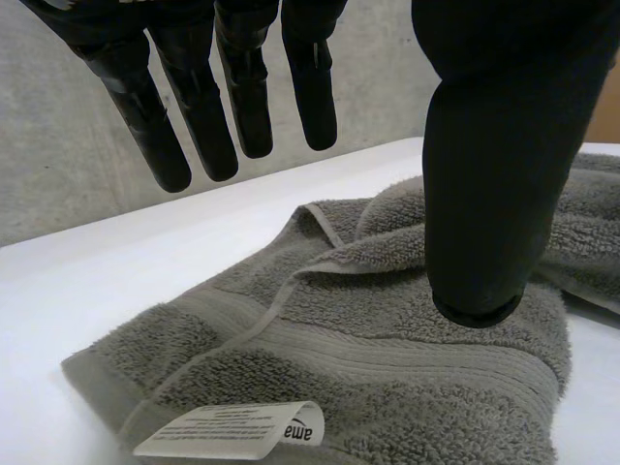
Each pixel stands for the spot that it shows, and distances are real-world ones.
what is distance between the spot at pixel (x=112, y=190) and the spot at pixel (x=151, y=175)
=> 5.9 centimetres.
what is distance between the spot at pixel (x=224, y=201) and the spot at pixel (x=353, y=59)
=> 40.3 centimetres.
what is distance between the spot at pixel (x=168, y=204) and the spot at pixel (x=6, y=171)
=> 20.1 centimetres.
Where along the depth axis is the spot at pixel (x=353, y=59), counting from the camera?
=> 75.3 centimetres.
For the spot at pixel (x=151, y=175) and the spot at pixel (x=6, y=171), which is farther from the camera?
=> The spot at pixel (x=151, y=175).
